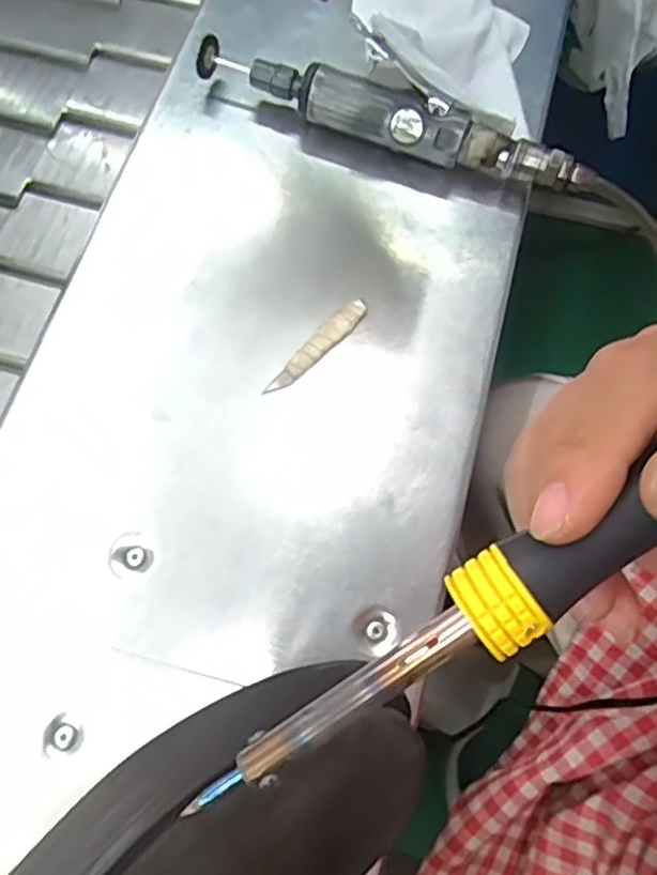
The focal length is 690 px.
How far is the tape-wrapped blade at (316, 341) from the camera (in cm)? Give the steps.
Edges: (262, 394), (365, 303)
Real span parallel to the image plane ≈ 7.7 cm
Span in the image = √((365 − 262)² + (394 − 303)²) = 137 px
Depth = focal length × real span ÷ span in the image = 690 × 7.7 ÷ 137 = 38.8 cm
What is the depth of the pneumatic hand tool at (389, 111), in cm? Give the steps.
Edges: (197, 51), (580, 179)
Real span parallel to the image plane ≈ 25.0 cm
Span in the image = √((580 − 197)² + (179 − 51)²) = 404 px
Depth = focal length × real span ÷ span in the image = 690 × 25.0 ÷ 404 = 42.7 cm
